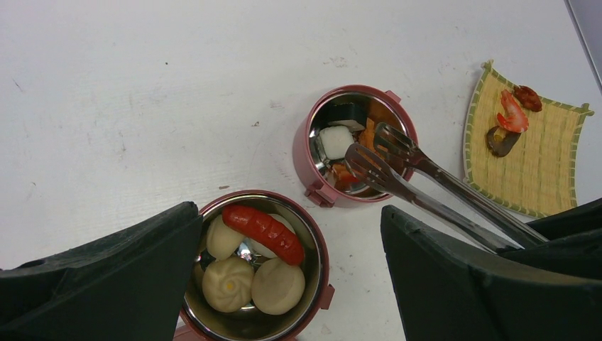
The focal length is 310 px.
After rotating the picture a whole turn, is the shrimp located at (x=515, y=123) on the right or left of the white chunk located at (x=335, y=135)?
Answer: right
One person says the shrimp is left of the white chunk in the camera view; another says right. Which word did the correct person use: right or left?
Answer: right
